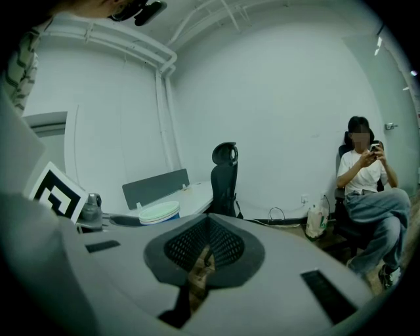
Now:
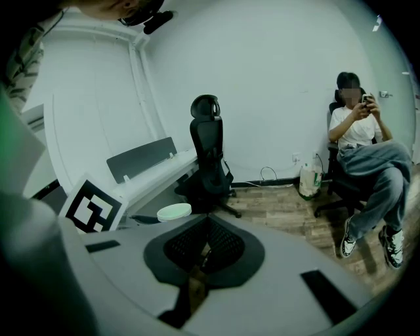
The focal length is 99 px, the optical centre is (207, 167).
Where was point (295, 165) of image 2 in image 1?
[303, 206]
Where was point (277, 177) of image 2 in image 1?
[285, 217]
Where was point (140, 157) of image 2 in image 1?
[154, 187]
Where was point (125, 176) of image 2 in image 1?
[137, 203]
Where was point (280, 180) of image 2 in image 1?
[288, 220]
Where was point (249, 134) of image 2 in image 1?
[261, 175]
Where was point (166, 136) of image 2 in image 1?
[181, 167]
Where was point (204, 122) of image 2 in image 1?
[223, 168]
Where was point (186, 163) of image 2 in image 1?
[203, 205]
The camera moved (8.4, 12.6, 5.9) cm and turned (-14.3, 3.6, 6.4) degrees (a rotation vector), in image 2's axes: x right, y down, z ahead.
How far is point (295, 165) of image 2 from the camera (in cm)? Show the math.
Same point in image 1: (303, 206)
Lens distortion: too large to triangulate
Depth: about 96.4 cm
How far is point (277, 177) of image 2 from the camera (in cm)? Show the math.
Same point in image 1: (285, 217)
Lens distortion: too large to triangulate
Depth: about 112.2 cm
